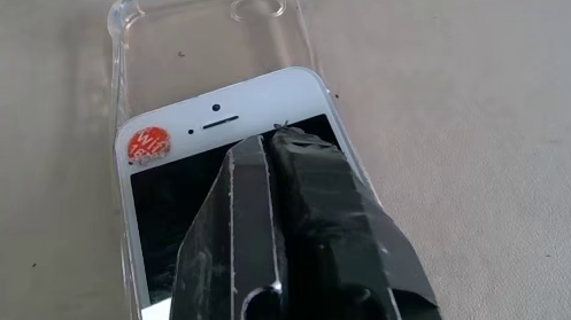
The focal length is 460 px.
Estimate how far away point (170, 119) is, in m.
0.11
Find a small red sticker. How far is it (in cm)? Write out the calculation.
Location: (151, 142)
Edge pixels: (127, 152), (169, 136)
Size in the image = sqrt((169 - 127)^2 + (152 - 136)^2) = 45 px
Real size ≈ 1.1 cm
Depth = focal length * real size / size in the image = 460 * 1.1 / 45 = 11.2 cm
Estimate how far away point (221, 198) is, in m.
0.07
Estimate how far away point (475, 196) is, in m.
0.11
